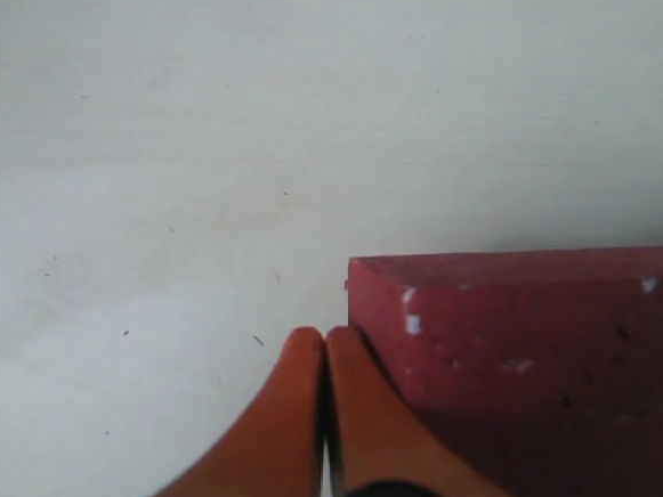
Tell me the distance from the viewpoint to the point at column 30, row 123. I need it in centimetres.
19.8 cm
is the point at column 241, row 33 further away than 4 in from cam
Yes
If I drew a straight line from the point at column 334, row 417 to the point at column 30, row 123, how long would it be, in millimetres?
169 mm
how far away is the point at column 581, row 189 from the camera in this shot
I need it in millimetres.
214 mm
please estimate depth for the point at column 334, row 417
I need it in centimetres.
8.9 cm
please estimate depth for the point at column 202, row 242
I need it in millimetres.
201 mm
